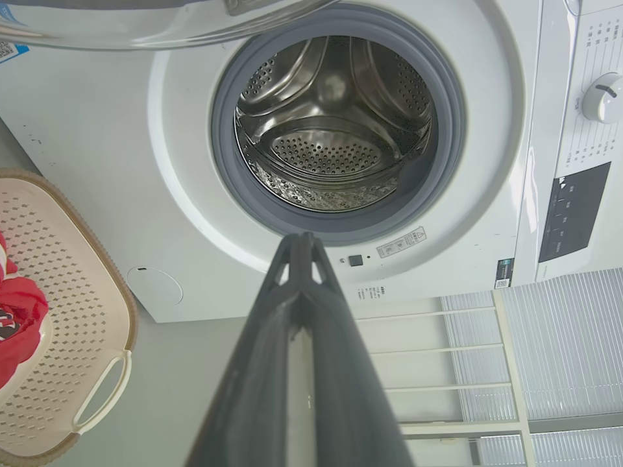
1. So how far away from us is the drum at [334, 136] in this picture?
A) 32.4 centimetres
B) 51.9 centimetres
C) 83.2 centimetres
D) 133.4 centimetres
C)
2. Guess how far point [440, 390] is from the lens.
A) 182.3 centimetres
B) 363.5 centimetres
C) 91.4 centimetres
A)
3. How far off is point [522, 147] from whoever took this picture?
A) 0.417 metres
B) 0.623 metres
A)
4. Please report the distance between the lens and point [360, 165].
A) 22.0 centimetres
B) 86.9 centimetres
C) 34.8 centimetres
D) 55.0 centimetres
B)
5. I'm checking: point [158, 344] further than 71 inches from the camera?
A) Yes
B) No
B)
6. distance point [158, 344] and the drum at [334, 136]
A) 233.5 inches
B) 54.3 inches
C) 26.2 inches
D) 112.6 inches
C)
